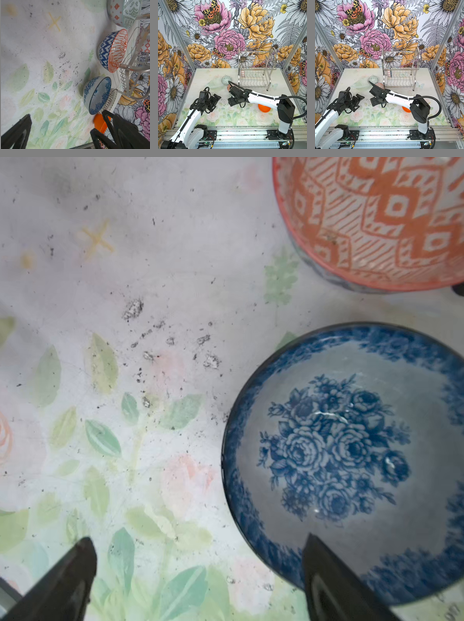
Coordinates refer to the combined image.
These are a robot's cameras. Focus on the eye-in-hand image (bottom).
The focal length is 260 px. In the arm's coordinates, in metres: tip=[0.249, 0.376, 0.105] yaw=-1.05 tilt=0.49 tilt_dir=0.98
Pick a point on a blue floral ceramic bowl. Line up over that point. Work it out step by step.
Blue floral ceramic bowl: pixel (368, 463)
Going straight down, the gripper lands at: (225, 475)
Offset right in the image ≈ 0.086 m
Offset up in the image ≈ 0.017 m
Image right, in the arm's axes = (cos(yaw), sin(yaw)) = (cos(-1.05), sin(-1.05)) = (0.498, -0.867)
Image up, in the arm's axes = (-sin(yaw), cos(yaw)) = (0.867, 0.498)
Move = offset right * image right + offset up * image up = 0.086 * (0.498, -0.867) + 0.017 * (0.867, 0.498) = (0.058, -0.066) m
Goal = tip + move = (0.249, 0.376) + (0.058, -0.066) = (0.307, 0.310) m
Distance to move = sqrt(0.058^2 + (-0.066)^2) = 0.088 m
Lined up to begin with (within 0.02 m)? 0.088 >= 0.02, so no
